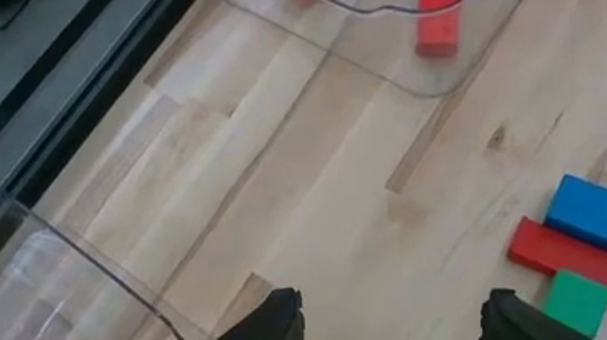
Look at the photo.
Operator: If this image were a map with north pointing down, which of the blue block near <599, 214> or the green block near <577, 303> would lie further north?
1: the blue block
2: the green block
Robot: 2: the green block
Operator: If a perception system reported the green block near <577, 303>'s side relative to the gripper in the camera view with left and right swapped by a bug, which side would it report, right or left?
1: left
2: right
Robot: 1: left
